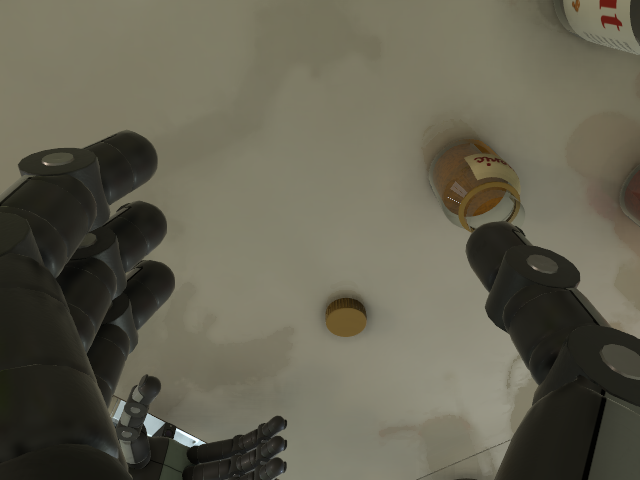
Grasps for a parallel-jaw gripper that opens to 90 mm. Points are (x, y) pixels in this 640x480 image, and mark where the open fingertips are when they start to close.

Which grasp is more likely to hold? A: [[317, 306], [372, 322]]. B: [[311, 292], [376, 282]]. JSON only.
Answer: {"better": "A", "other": "misses"}

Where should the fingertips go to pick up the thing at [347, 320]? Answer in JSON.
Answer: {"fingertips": [[314, 316], [377, 311]]}

